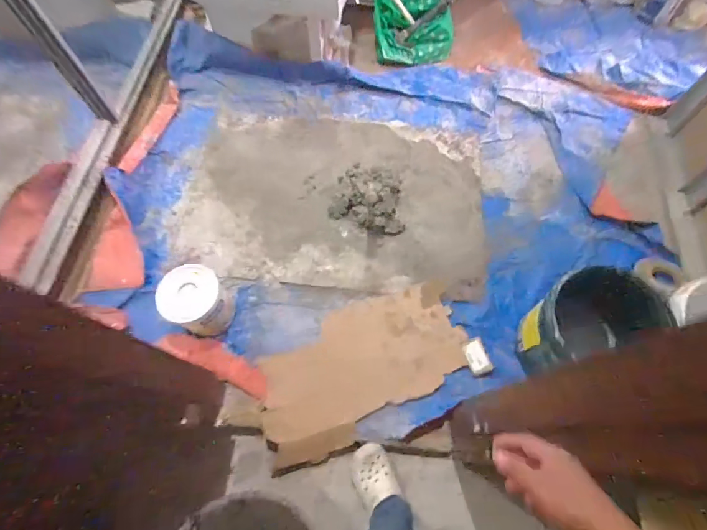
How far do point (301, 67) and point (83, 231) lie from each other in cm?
114.7

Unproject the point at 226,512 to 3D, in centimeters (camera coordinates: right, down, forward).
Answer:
(-25.2, 49.1, 78.0)

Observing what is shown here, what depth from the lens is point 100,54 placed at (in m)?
1.668

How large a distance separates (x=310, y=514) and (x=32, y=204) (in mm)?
1382

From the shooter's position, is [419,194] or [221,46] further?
[221,46]

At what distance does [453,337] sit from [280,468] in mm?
662

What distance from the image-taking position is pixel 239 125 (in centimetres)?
165.9

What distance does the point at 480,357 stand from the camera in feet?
4.044

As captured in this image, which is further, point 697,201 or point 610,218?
point 610,218

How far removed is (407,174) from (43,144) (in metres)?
1.523

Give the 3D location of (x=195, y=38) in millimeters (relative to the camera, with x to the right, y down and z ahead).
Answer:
(-711, -1016, 1768)

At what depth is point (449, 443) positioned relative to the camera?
3.865 feet

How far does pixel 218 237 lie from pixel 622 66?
1.918 meters

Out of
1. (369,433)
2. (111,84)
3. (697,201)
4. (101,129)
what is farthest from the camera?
(111,84)

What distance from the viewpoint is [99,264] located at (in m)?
1.295

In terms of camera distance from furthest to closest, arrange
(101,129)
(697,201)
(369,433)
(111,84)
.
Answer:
(111,84) > (101,129) > (697,201) > (369,433)

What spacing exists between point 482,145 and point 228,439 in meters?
1.442

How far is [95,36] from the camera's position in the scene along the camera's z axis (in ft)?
5.370

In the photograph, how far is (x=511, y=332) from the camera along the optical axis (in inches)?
50.28

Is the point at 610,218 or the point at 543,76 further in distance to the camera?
the point at 543,76

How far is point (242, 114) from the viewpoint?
169.1cm

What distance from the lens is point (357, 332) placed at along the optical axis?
1293 millimetres

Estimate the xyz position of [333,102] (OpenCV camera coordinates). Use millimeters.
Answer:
(-89, -736, 1787)
